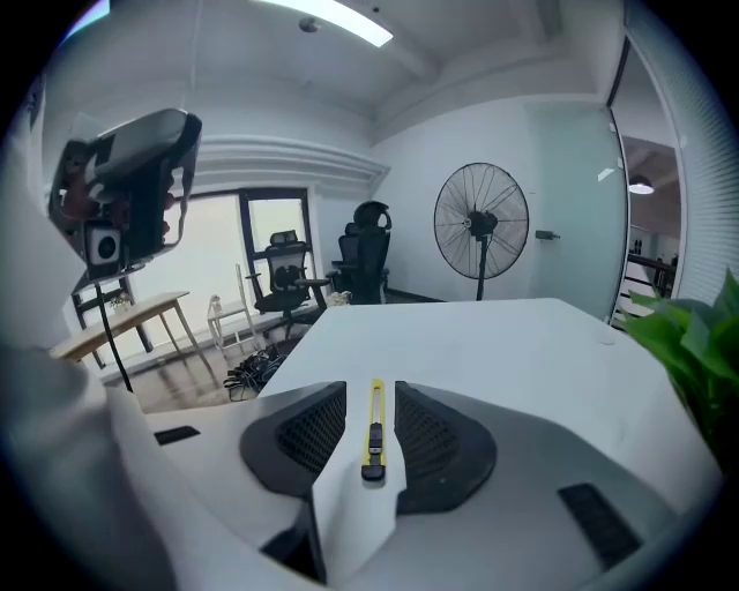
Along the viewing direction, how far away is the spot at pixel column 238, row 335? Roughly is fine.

6 feet

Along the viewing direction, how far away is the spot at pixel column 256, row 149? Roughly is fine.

4 feet

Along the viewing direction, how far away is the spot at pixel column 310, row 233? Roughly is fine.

8 feet

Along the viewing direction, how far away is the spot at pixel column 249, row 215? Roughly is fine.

6 feet

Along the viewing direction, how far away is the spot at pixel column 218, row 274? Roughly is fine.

6 feet

